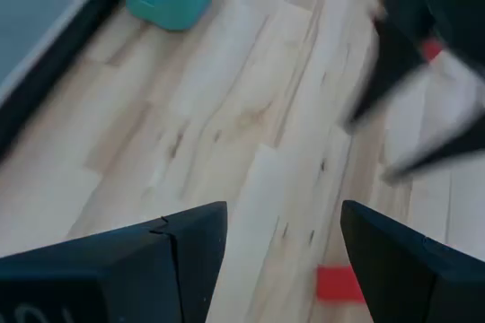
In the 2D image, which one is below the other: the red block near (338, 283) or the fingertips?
the red block near (338, 283)

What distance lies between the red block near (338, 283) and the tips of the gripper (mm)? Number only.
188

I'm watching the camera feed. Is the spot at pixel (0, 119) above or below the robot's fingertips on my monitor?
above

